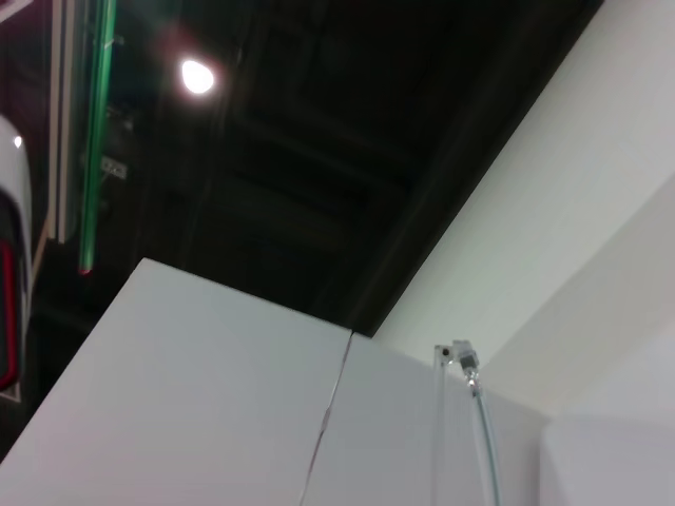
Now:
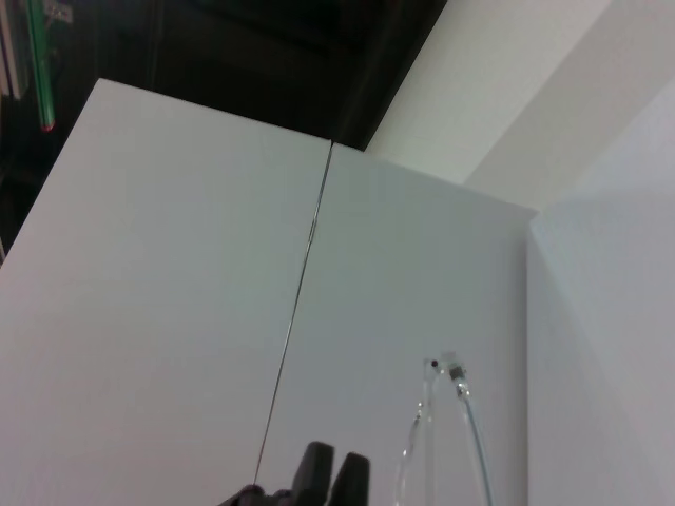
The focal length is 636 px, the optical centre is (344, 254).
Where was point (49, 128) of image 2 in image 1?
[86, 271]
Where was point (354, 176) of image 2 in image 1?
[371, 368]
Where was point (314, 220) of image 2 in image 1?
[328, 409]
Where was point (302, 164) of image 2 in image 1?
[321, 352]
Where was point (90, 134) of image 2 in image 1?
[126, 310]
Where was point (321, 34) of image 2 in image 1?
[352, 208]
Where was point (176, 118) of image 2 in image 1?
[208, 300]
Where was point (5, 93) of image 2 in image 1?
[51, 236]
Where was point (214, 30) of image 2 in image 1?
[254, 197]
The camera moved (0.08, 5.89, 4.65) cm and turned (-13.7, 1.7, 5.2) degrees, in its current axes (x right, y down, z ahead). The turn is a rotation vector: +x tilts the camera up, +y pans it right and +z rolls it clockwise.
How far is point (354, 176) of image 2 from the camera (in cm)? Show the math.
In image 1: (371, 368)
Lens distortion: small
Corrected for the turn = (371, 368) rotated by (13.7, -1.7, -5.2) degrees = (355, 213)
Shift in y = 213 - 176 = 37 px
Pixels from centre = 213 - 254 = -41 px
Depth = (focal length * move down - pixels from centre * move ahead) / shift = (636 * 5.89 - (-41) * 4.65) / 37 = (3746.04 - (-190.65)) / 37 = 3936.69 / 37 = 106.4 cm
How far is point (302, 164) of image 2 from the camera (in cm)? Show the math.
In image 1: (321, 352)
Lens distortion: small
Corrected for the turn = (321, 352) rotated by (13.7, -1.7, -5.2) degrees = (304, 202)
Shift in y = 202 - 164 = 38 px
Pixels from centre = 202 - 254 = -52 px
Depth = (focal length * move down - pixels from centre * move ahead) / shift = (636 * 5.89 - (-52) * 4.65) / 38 = (3746.04 - (-241.8)) / 38 = 3987.84 / 38 = 104.9 cm
